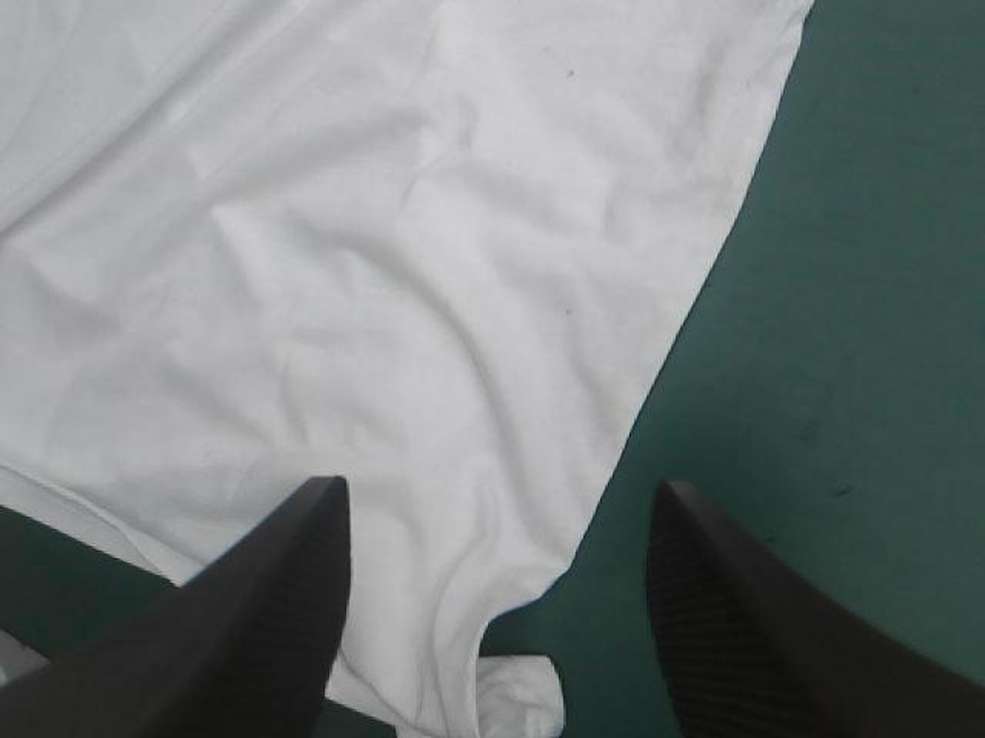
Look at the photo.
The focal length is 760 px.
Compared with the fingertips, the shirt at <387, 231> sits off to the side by 1.9 inches left.
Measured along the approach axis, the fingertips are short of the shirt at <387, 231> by 9.1 inches.
